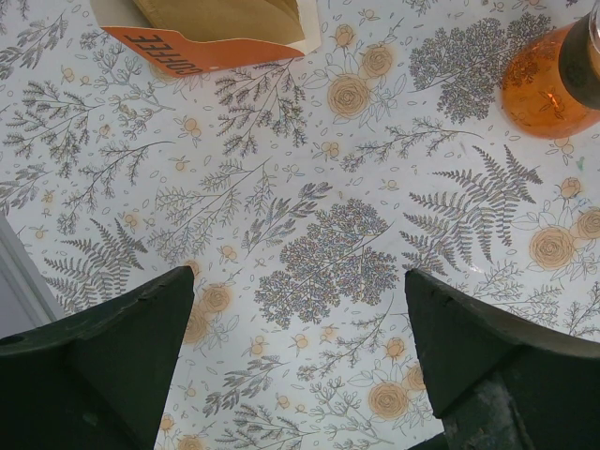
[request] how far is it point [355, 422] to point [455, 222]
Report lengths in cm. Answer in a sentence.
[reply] It's about 22.5 cm.
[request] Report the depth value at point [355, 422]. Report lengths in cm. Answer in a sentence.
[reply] Point [355, 422] sits about 37.2 cm away.
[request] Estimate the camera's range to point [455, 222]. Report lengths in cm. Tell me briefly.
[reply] 34.5 cm.
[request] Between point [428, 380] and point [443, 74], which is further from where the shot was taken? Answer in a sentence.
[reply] Point [443, 74] is the more distant one.
